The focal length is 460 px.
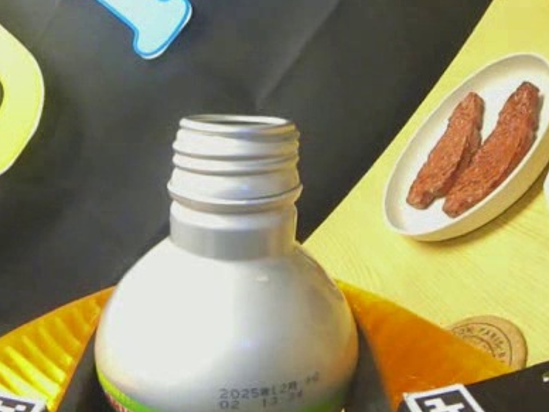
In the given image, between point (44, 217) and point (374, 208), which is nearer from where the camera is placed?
point (374, 208)

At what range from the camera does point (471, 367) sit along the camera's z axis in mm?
100

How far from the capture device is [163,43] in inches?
24.10

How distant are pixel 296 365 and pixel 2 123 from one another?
71.3 centimetres

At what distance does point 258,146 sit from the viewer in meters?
0.097

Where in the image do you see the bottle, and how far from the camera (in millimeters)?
[227,326], 97 millimeters

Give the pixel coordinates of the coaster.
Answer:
(493, 343)

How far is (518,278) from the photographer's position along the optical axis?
270mm

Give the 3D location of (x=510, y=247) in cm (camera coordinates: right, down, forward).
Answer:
(16.3, 4.1, 29.6)

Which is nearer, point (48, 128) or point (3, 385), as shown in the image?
point (3, 385)

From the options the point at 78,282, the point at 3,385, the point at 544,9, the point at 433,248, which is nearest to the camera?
the point at 3,385

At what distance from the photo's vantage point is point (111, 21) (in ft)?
1.967

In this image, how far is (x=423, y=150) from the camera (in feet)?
1.574

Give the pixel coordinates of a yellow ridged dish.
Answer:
(44, 356)

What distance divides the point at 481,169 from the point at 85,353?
358mm

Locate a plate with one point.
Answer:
[428, 222]

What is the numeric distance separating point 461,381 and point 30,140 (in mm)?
709

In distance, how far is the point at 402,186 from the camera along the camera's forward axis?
0.468 meters

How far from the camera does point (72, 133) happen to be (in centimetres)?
64.4

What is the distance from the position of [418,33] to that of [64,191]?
23.91 inches

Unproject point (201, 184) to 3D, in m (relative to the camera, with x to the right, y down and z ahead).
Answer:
(-0.015, -0.005, 0.098)
